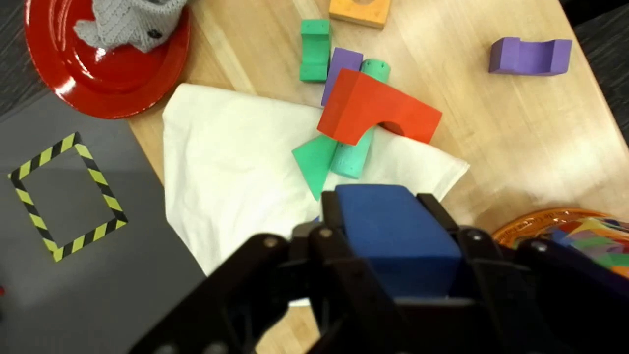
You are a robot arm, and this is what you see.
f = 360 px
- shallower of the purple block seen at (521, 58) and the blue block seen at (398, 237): The blue block
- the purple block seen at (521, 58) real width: 3.9 cm
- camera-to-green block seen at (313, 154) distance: 45.4 cm
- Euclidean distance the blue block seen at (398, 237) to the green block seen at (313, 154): 33.2 cm
